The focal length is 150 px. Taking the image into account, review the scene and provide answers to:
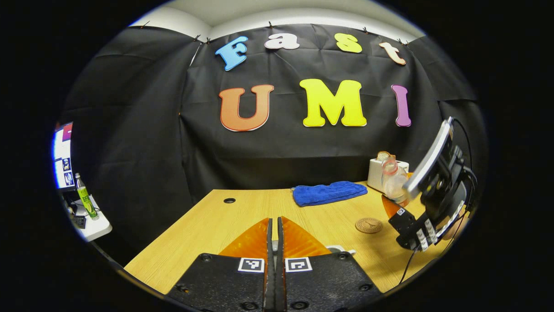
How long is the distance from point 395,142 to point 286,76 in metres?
0.747

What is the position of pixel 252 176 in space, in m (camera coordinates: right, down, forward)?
(-0.124, 0.117, 0.735)

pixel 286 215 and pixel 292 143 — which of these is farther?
pixel 292 143

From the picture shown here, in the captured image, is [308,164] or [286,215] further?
[308,164]

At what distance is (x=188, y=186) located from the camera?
749mm

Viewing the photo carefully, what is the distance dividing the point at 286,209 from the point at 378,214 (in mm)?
337

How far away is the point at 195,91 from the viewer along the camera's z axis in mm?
729

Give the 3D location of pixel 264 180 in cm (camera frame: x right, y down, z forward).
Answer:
(-6.5, 14.3, 73.3)

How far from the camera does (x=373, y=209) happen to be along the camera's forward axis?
1.321 ft

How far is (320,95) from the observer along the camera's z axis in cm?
66.8

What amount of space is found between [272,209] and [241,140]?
0.419 m

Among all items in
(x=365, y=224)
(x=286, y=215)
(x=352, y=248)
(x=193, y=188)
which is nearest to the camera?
(x=352, y=248)

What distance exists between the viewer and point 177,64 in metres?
0.616

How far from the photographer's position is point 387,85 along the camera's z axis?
603 millimetres

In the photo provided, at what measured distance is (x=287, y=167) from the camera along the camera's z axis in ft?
2.322

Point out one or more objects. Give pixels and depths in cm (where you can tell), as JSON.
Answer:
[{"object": "water bottle", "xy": [393, 179]}, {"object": "wooden counter", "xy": [205, 220], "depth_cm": 40.0}]

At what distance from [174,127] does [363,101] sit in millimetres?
1075

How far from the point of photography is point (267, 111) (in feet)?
2.335
